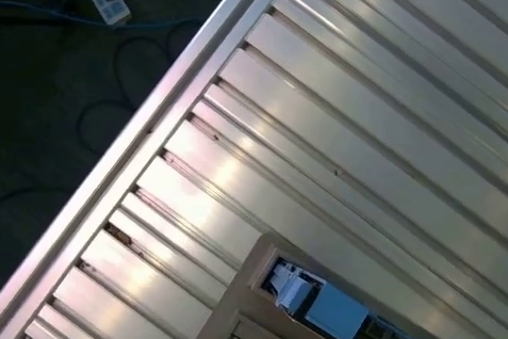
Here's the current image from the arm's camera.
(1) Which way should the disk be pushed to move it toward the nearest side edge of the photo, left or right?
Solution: right
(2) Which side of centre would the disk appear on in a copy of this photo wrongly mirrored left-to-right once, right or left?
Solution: left
